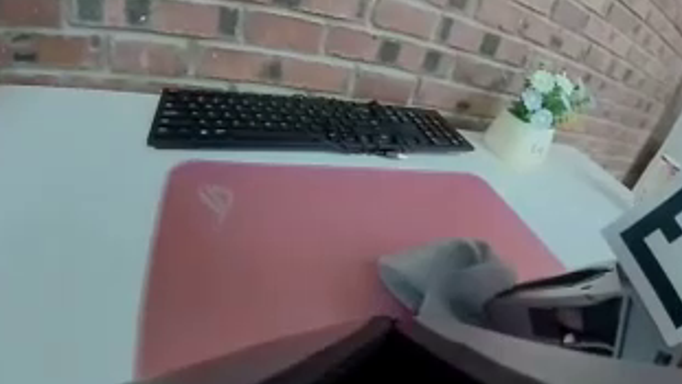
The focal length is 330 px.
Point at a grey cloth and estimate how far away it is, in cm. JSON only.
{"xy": [450, 277], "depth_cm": 23.6}
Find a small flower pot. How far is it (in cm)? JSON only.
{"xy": [523, 145], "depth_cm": 55.0}
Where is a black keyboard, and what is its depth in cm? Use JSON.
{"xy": [191, 117], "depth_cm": 34.2}
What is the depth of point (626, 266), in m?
0.13
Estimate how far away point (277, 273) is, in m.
0.23
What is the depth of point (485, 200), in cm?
42.1
